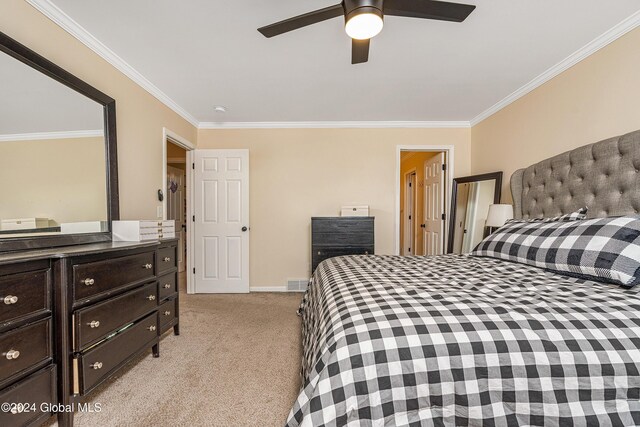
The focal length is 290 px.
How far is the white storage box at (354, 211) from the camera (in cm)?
378.3
